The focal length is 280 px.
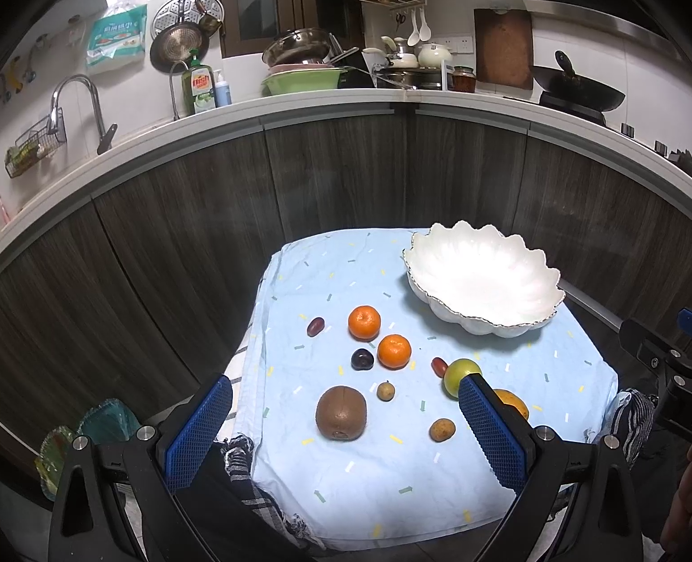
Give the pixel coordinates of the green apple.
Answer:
[461,375]

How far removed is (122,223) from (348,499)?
0.613m

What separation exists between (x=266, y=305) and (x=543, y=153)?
665mm

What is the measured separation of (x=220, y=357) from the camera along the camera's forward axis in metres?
0.738

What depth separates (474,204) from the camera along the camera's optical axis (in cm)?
68.2

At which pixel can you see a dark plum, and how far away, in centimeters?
(363, 359), 34.5 centimeters

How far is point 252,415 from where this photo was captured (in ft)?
0.974

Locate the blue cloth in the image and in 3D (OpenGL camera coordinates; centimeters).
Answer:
[393,485], at (5.0, -21.0, -22.5)

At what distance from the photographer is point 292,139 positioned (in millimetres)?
575

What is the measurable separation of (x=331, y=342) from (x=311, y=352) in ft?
0.108

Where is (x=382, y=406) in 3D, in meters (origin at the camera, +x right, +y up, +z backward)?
(0.044, -0.151, -0.306)

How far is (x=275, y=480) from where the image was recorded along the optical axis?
22.7 cm

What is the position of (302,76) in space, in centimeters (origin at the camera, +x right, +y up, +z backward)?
(-14.6, 70.0, -74.0)

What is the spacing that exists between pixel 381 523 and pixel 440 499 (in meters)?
0.065

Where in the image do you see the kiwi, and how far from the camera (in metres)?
(341, 412), 0.258 metres

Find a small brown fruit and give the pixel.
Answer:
[385, 390]

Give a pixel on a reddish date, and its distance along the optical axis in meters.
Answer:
(315, 326), 0.403 meters

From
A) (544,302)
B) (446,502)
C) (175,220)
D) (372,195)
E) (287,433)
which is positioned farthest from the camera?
(372,195)

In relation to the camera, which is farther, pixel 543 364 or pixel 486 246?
pixel 486 246

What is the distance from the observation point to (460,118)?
58.7 centimetres

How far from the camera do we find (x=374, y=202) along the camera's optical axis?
2.718 ft

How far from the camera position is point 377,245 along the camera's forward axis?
597mm

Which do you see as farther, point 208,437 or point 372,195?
point 372,195
